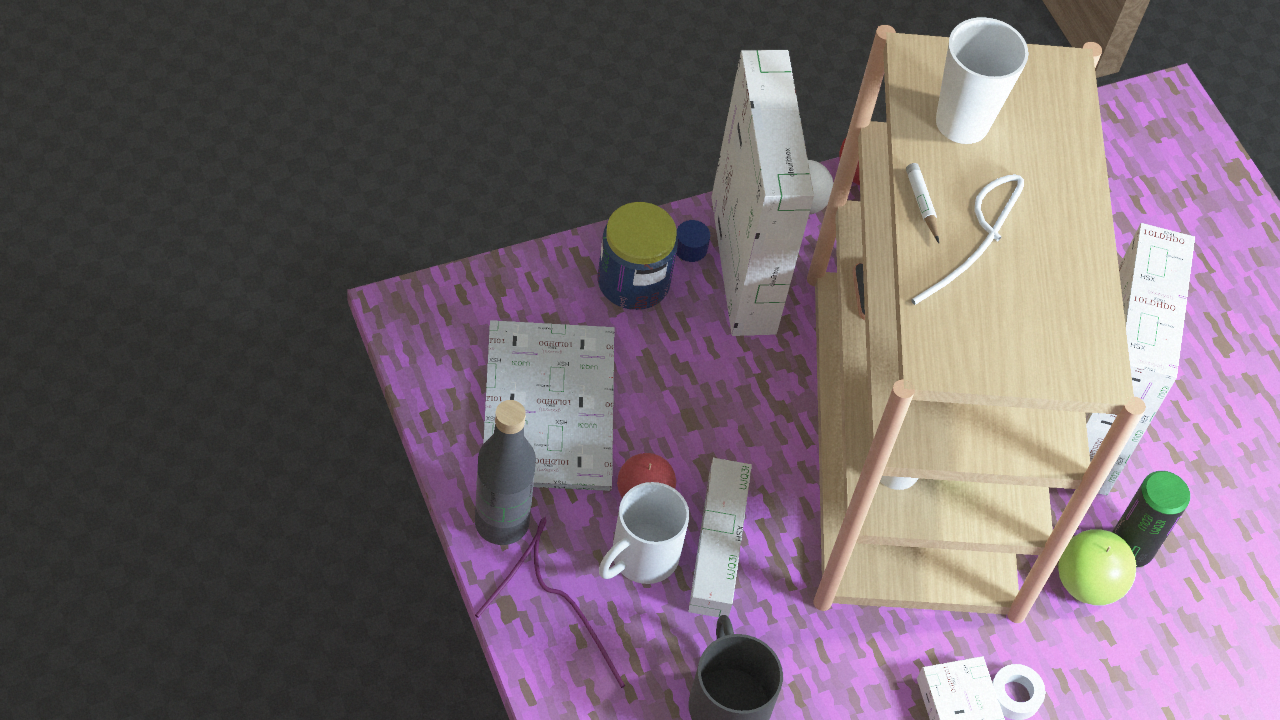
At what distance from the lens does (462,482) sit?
7.550 feet

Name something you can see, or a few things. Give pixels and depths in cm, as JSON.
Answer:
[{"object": "mug", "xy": [735, 678], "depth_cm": 220.1}, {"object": "cap", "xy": [692, 240], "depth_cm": 247.0}]

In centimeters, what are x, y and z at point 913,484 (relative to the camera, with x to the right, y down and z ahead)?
(28.5, 13.0, 216.7)

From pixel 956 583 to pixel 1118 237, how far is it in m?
0.55

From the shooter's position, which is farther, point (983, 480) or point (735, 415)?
point (735, 415)

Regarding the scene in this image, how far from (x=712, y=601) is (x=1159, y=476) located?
0.50 metres

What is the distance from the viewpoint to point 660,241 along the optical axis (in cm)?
237.0

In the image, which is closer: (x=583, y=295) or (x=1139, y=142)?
(x=583, y=295)

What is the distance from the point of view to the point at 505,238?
3.27 m

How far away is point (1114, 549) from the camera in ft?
7.37

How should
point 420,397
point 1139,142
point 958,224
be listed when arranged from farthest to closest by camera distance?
point 1139,142 → point 420,397 → point 958,224

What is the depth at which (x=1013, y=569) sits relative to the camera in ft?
7.50

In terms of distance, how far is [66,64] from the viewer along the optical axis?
3374 millimetres

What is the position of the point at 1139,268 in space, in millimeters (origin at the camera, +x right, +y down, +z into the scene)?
(533, -98, 2224)

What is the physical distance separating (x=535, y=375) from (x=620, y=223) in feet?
0.65

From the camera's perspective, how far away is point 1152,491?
222.0 cm

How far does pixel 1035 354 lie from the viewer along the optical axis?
1.92 meters

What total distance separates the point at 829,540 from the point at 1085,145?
52.2cm
